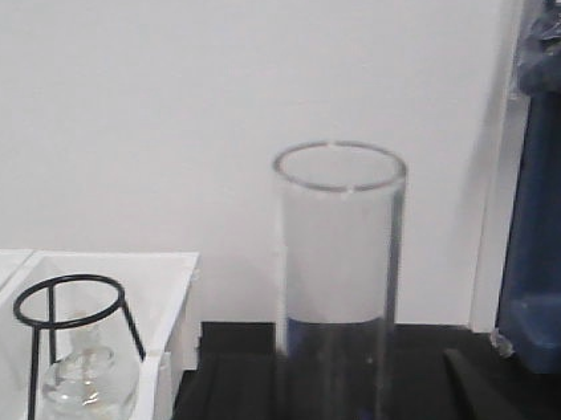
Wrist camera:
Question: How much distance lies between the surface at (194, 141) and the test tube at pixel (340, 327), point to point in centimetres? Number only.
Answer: 57.5

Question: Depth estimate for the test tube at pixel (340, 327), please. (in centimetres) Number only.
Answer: 9.8

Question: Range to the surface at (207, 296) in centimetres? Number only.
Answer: 72.3

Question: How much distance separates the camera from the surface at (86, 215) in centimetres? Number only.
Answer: 69.6

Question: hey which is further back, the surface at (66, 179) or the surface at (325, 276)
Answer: surface at (66, 179)

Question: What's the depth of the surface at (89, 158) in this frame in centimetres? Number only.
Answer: 67.4

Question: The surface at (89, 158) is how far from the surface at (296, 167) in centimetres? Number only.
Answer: 60.2

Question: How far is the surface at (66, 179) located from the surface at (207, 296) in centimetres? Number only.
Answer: 18.6

